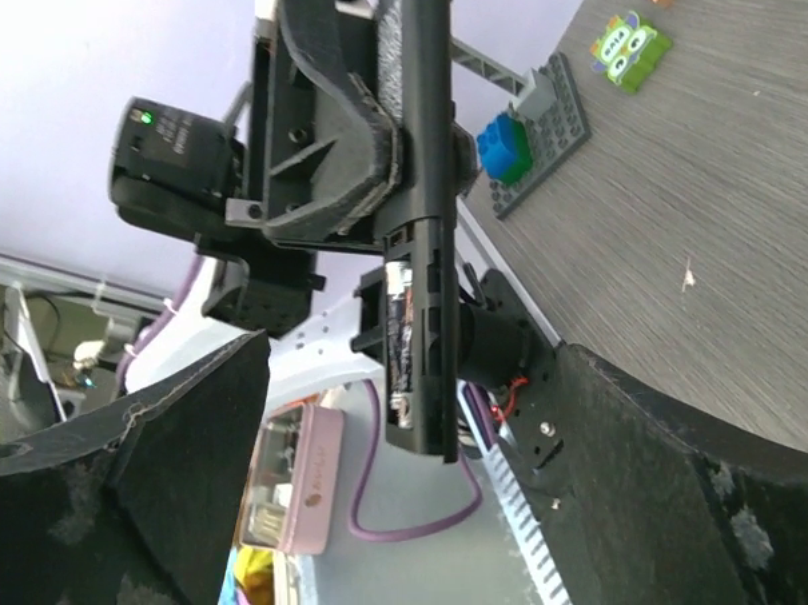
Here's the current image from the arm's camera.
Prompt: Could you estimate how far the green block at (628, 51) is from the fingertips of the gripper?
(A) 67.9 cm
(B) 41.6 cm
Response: (B) 41.6 cm

